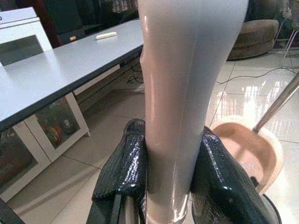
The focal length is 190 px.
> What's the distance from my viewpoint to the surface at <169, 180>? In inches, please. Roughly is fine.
It's 3 in away.
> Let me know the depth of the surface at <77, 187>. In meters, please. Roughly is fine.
Depth: 0.97 m.
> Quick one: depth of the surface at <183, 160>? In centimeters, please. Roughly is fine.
Approximately 7 cm.
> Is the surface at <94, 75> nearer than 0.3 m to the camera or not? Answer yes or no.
No
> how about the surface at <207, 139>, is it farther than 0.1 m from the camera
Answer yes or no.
No
